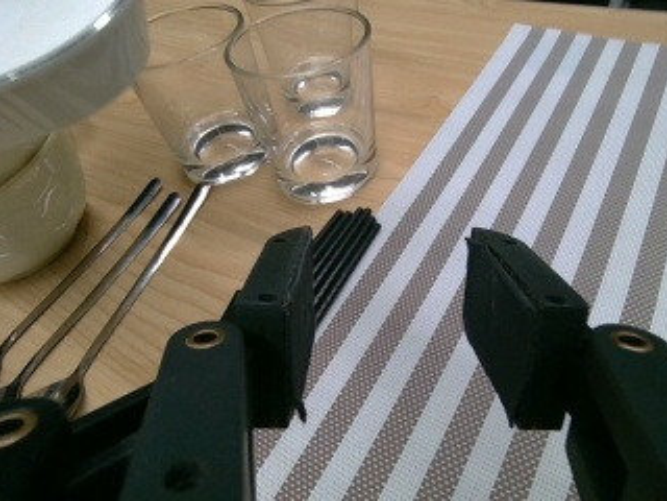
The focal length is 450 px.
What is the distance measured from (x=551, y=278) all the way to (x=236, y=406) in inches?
2.18

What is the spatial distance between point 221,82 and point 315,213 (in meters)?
0.087

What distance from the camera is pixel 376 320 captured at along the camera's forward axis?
0.211m

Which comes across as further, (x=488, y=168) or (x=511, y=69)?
(x=511, y=69)

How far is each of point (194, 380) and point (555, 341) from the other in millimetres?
54

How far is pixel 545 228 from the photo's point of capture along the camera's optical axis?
226 mm

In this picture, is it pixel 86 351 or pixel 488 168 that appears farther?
pixel 488 168

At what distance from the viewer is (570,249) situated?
8.48 inches

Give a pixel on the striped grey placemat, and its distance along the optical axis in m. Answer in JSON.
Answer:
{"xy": [643, 178], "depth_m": 0.236}

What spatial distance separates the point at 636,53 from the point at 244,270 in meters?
0.309

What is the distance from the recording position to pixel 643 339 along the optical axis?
0.214 feet

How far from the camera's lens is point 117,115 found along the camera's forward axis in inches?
14.76

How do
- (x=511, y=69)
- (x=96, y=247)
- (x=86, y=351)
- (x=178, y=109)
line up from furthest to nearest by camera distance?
(x=511, y=69) > (x=96, y=247) > (x=178, y=109) > (x=86, y=351)

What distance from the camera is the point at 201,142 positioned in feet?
0.894

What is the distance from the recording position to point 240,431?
0.054 meters

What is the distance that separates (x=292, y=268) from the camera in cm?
8.7

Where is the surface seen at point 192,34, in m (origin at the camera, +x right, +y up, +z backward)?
(-0.086, 0.133, -0.282)

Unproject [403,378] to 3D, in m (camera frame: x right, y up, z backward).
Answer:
(0.030, -0.054, -0.190)
